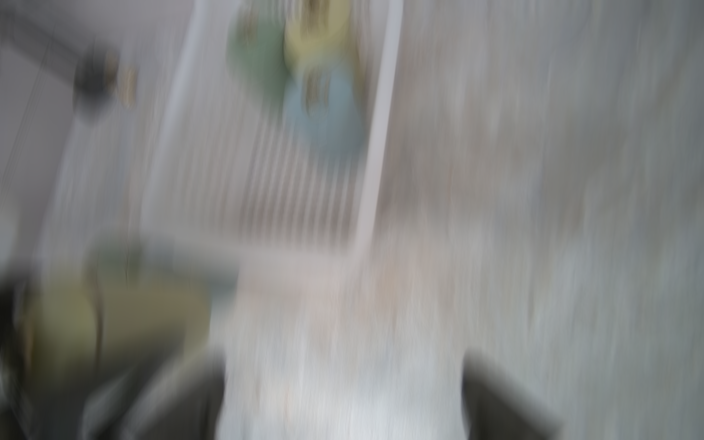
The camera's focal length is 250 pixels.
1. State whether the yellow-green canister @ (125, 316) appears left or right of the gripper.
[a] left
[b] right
[a] left
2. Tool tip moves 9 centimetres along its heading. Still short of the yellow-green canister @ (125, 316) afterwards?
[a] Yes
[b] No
[b] No
